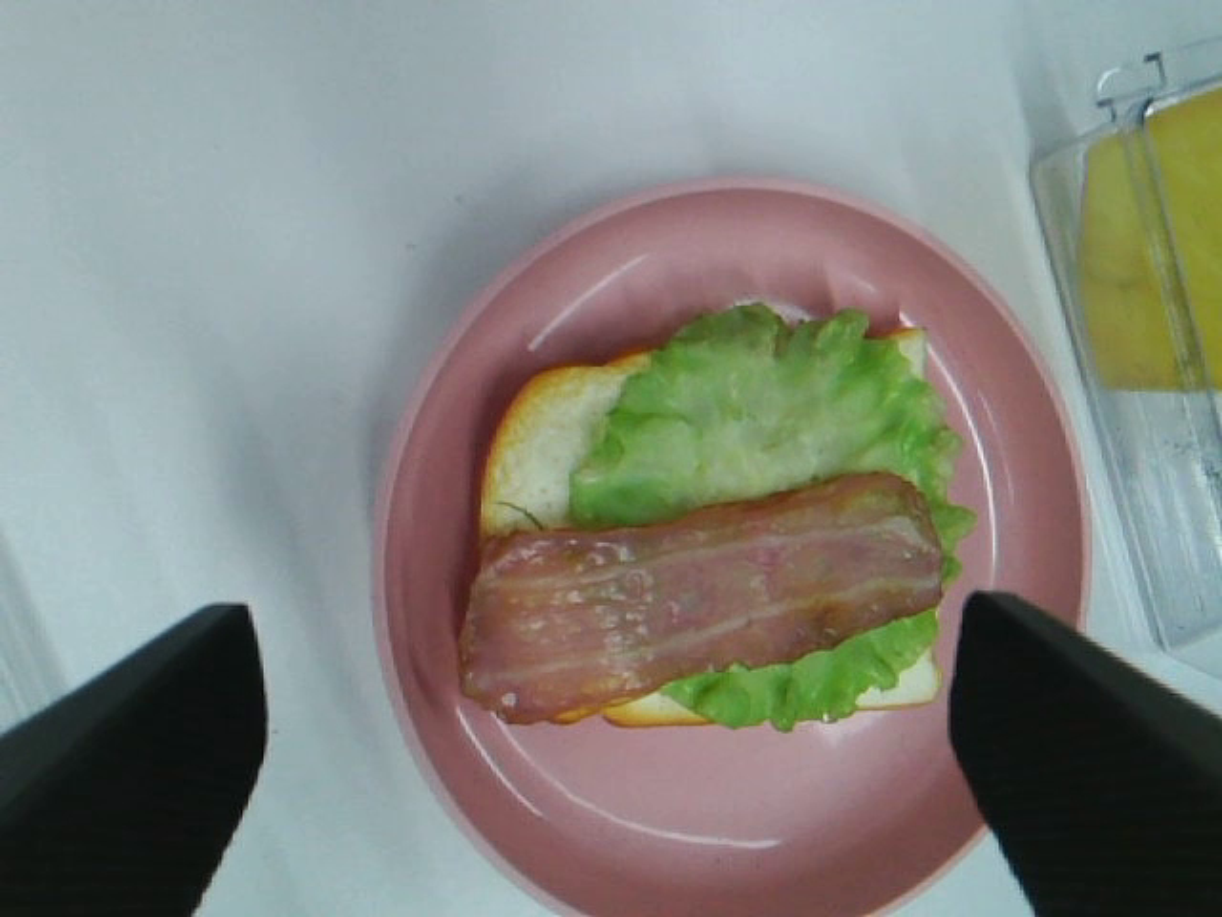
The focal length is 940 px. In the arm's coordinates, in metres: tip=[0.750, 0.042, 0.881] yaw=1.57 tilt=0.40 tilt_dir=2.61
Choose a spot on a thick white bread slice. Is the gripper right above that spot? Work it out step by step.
Thick white bread slice: pixel (548, 425)
Where the gripper would land: (495, 525)
Error right in the image ≈ 0.013 m
Error up in the image ≈ 0.026 m
Image right, in the arm's axes = (cos(yaw), sin(yaw)) = (cos(1.57), sin(1.57)) = (0.001, 1.000)
Image up, in the arm's axes = (-sin(yaw), cos(yaw)) = (-1.000, 0.001)
Move = error right × image right + error up × image up = 0.013 × (0.001, 1.000) + 0.026 × (-1.000, 0.001) = (-0.026, 0.013) m
New position = tip + move = (0.750, 0.042) + (-0.026, 0.013) = (0.724, 0.055) m
Length of the move = √((-0.026)² + 0.013²) = 0.029 m
Lined up (within 0.02 m)? 0.029 ≥ 0.02, so no
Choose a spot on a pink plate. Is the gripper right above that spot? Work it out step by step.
Pink plate: pixel (711, 820)
Where the gripper would land: (495, 525)
Error right in the image ≈ 0.067 m
Error up in the image ≈ -0.091 m
Image right, in the arm's axes = (cos(yaw), sin(yaw)) = (cos(1.57), sin(1.57)) = (0.001, 1.000)
Image up, in the arm's axes = (-sin(yaw), cos(yaw)) = (-1.000, 0.001)
Move = error right × image right + error up × image up = 0.067 × (0.001, 1.000) + (-0.091) × (-1.000, 0.001) = (0.091, 0.067) m
New position = tip + move = (0.750, 0.042) + (0.091, 0.067) = (0.841, 0.109) m
Length of the move = √(0.091² + 0.067²) = 0.113 m
Lined up (within 0.02 m)? 0.113 ≥ 0.02, so no
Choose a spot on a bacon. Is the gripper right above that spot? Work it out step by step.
Bacon: pixel (583, 621)
Where the gripper would land: (495, 525)
Error right in the image ≈ 0.022 m
Error up in the image ≈ -0.024 m
Image right, in the arm's axes = (cos(yaw), sin(yaw)) = (cos(1.57), sin(1.57)) = (0.001, 1.000)
Image up, in the arm's axes = (-sin(yaw), cos(yaw)) = (-1.000, 0.001)
Move = error right × image right + error up × image up = 0.022 × (0.001, 1.000) + (-0.024) × (-1.000, 0.001) = (0.024, 0.022) m
New position = tip + move = (0.750, 0.042) + (0.024, 0.022) = (0.774, 0.064) m
Length of the move = √(0.024² + 0.022²) = 0.033 m
Lined up (within 0.02 m)? 0.033 ≥ 0.02, so no
